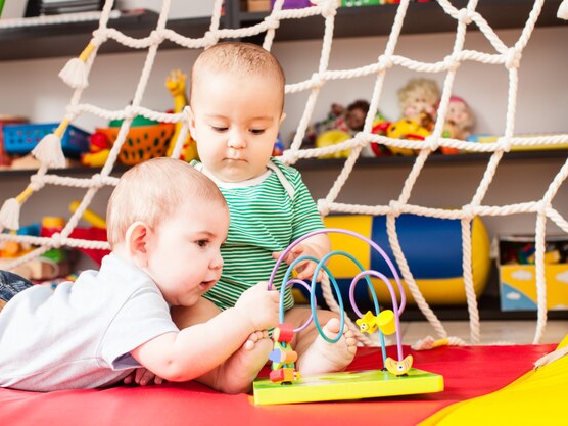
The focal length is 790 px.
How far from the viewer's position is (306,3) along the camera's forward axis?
2.02 m

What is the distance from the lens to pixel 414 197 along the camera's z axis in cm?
227

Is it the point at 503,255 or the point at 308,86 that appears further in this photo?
the point at 503,255

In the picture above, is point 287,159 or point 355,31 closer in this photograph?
point 287,159

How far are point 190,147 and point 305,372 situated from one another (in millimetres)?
1256

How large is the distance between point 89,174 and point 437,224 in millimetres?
988

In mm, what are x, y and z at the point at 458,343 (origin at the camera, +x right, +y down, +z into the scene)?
(245, 184, 1109)

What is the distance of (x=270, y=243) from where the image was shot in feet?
3.38

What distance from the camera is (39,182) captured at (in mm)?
1419

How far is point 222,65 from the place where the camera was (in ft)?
3.14

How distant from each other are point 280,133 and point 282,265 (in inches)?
51.5

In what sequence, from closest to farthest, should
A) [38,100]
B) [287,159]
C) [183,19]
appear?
[287,159], [183,19], [38,100]

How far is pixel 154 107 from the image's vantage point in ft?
7.82

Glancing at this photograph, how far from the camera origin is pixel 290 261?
99 centimetres

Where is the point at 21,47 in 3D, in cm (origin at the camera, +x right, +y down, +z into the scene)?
(-77, -49, 231)

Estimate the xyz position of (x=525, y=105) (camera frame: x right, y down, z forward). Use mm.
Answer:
(678, -301, 2218)

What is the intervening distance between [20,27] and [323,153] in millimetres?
1179

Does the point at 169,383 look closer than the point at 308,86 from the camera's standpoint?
Yes

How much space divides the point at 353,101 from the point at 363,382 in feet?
5.41

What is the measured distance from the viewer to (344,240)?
1981mm

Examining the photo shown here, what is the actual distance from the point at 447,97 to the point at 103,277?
71 centimetres

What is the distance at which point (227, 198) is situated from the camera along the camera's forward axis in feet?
3.39

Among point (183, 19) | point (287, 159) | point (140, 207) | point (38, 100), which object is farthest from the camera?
point (38, 100)
